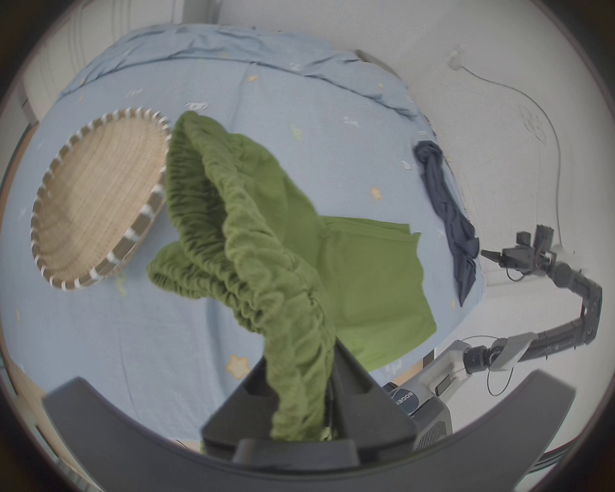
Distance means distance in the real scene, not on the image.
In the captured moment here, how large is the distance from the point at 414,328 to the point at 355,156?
0.39 meters

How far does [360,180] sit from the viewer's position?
357 mm

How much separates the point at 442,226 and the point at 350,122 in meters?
0.46

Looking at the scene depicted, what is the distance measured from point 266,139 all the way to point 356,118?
334mm

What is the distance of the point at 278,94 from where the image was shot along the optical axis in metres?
0.33

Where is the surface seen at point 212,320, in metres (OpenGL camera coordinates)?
(-0.129, -0.100, -0.195)

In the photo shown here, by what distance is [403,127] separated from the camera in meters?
0.55

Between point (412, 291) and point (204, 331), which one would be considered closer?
point (204, 331)

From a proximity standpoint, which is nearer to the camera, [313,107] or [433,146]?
[313,107]

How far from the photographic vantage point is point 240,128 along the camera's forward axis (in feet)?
0.89

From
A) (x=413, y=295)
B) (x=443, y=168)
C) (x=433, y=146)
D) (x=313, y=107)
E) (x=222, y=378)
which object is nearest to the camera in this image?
(x=222, y=378)

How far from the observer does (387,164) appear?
421mm

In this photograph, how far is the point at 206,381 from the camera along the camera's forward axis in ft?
0.55

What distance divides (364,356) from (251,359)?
0.15 meters

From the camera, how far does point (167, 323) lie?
0.560 feet

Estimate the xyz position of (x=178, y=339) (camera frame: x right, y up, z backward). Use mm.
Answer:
(-175, -126, -171)

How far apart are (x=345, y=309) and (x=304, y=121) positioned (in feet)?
1.33

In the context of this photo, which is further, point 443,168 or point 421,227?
point 443,168

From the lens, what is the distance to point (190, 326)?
0.597 ft

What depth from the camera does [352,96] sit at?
0.47 metres

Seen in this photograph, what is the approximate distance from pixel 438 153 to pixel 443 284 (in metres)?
0.48

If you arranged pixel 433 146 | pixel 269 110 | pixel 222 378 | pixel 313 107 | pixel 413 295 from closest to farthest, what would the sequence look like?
pixel 222 378, pixel 413 295, pixel 269 110, pixel 313 107, pixel 433 146

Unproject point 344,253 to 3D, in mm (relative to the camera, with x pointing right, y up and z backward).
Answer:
(46, -9, -205)
